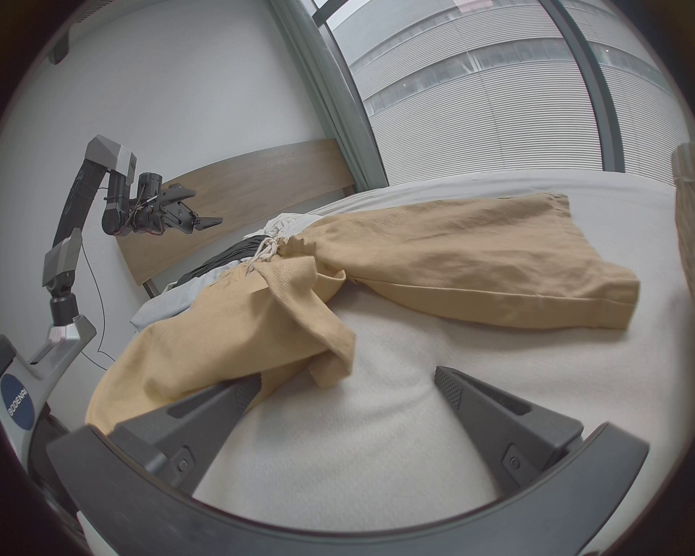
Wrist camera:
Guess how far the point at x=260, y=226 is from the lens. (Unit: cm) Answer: 97.5 centimetres
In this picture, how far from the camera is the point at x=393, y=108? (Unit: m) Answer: 0.926 metres
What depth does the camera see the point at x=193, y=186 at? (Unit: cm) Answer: 72.7 centimetres
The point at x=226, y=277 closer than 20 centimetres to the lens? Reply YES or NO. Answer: NO
